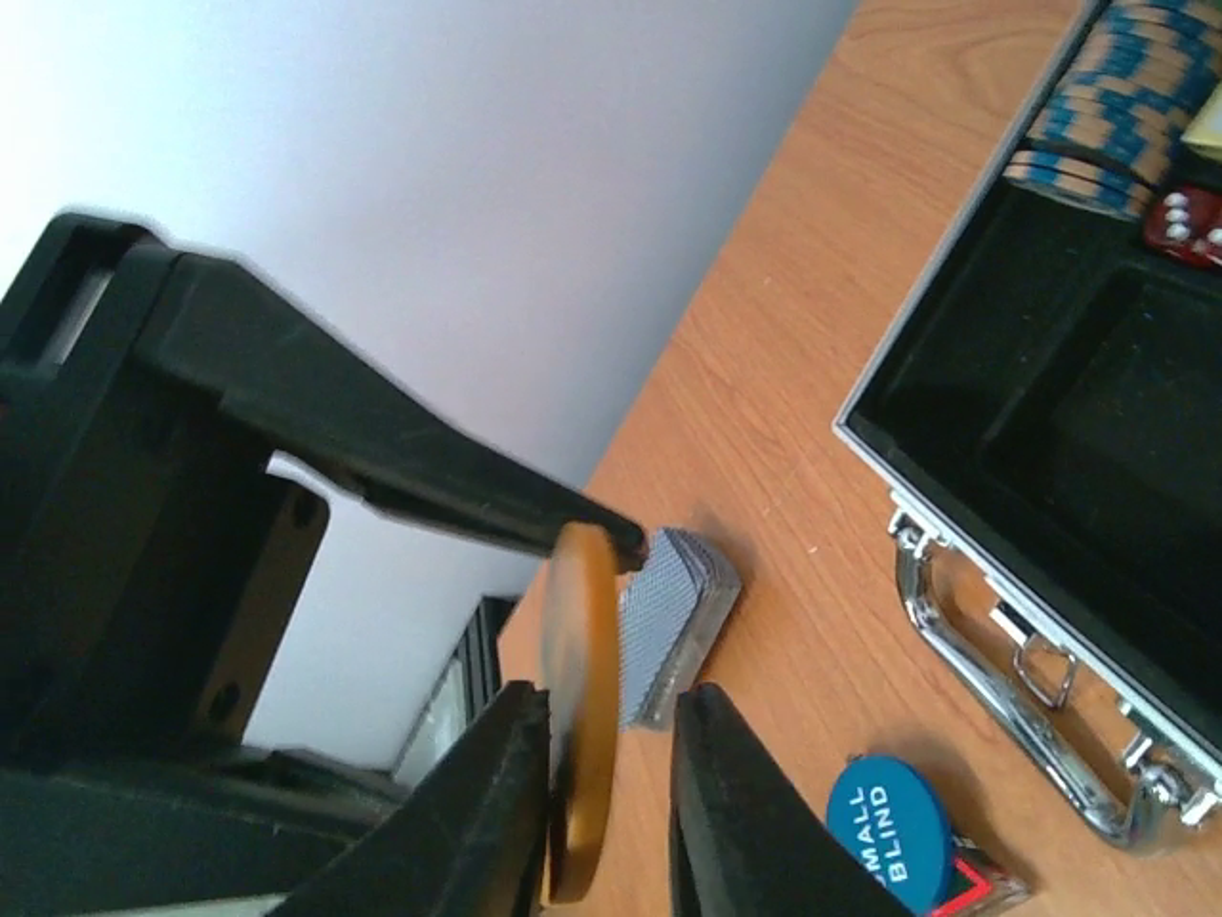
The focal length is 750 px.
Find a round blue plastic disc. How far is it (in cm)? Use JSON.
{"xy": [888, 820], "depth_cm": 23.4}
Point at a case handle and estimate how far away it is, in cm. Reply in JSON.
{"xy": [1135, 830], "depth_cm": 17.3}
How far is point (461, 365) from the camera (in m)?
0.552
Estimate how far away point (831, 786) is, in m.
0.277
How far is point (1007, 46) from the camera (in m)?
0.295
